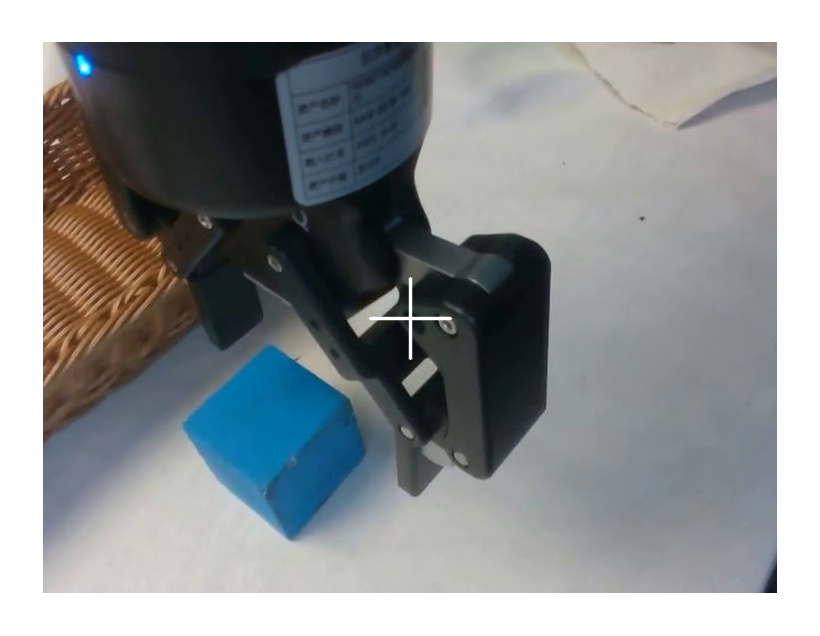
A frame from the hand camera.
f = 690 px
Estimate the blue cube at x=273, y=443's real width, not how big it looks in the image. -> ~67mm
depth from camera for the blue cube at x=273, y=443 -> ~274mm
